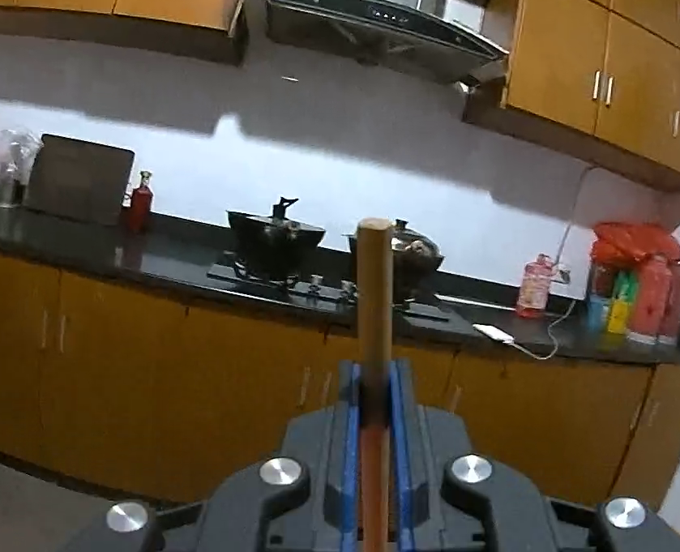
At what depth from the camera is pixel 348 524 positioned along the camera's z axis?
7.1cm

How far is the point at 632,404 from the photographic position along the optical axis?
4.906 ft

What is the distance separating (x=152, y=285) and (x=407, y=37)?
104.3cm

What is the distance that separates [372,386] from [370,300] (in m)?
0.022

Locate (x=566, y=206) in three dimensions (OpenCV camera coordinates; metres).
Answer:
(0.962, -0.293, 1.957)

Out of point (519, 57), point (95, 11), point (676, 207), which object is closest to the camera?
point (95, 11)

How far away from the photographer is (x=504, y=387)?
4.640ft

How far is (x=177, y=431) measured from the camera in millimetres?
1317

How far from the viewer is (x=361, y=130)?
5.951 ft

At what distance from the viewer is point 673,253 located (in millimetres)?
1763

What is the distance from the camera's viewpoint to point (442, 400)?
139.5 cm

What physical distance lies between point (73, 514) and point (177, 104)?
4.759 feet

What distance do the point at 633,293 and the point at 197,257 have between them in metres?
1.673

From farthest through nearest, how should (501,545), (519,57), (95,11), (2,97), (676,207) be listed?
(676,207) > (2,97) > (519,57) > (95,11) > (501,545)

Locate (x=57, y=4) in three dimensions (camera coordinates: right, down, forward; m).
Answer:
(-0.951, -0.870, 1.266)

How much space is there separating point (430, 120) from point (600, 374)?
1.130 metres

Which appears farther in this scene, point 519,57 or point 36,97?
point 36,97

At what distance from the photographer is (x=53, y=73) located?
5.351ft

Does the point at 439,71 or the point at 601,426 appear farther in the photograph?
the point at 439,71

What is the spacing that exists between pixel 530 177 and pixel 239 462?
1.540m

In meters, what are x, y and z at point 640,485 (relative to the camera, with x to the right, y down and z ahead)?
(1.156, 0.840, 1.568)

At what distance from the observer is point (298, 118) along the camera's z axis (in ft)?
5.837

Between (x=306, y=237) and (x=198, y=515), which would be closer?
(x=198, y=515)
